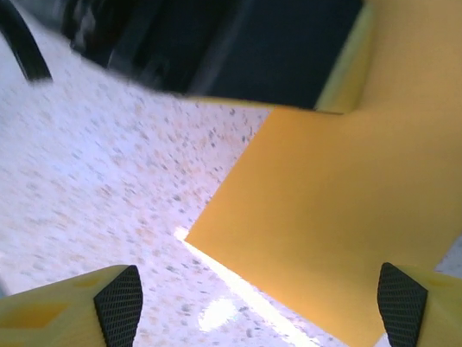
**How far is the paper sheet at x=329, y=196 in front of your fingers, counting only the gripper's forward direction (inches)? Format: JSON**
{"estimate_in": 2.7}

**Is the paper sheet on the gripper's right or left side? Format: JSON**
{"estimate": "right"}

